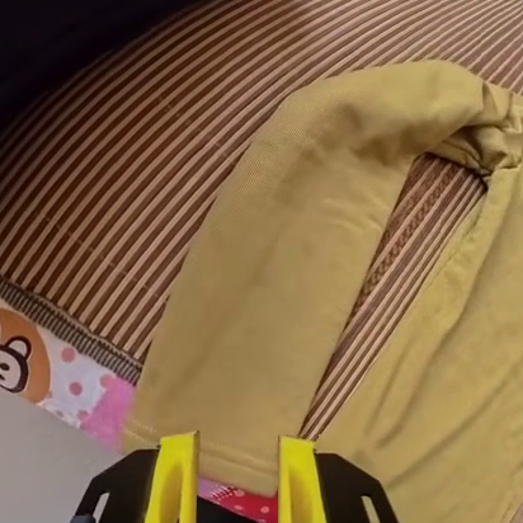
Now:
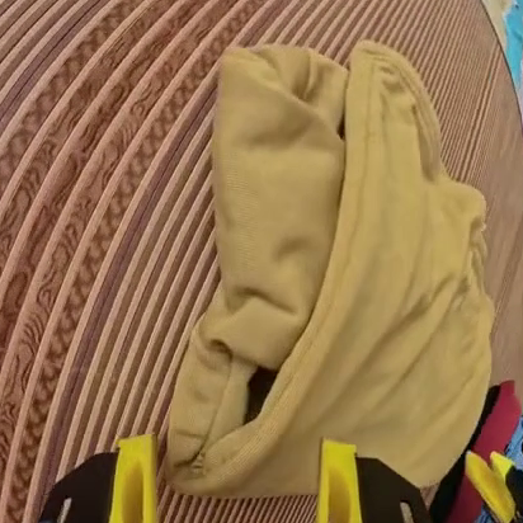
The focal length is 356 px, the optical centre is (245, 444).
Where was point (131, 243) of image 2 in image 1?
[408, 261]
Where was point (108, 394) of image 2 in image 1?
[375, 335]
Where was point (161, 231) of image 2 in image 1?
[421, 262]
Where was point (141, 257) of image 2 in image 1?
[410, 270]
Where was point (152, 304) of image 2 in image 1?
[409, 297]
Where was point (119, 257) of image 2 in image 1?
[402, 265]
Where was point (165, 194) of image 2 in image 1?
[427, 244]
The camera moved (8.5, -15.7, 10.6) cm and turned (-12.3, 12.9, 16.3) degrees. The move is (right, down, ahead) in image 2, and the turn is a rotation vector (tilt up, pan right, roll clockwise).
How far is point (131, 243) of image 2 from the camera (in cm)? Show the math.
Same point in image 1: (408, 261)
Lens distortion: too large to triangulate
Estimated depth ≈ 15.6 cm
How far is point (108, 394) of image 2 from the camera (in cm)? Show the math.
Same point in image 1: (375, 335)
Lens distortion: too large to triangulate
Estimated depth ≈ 18.3 cm
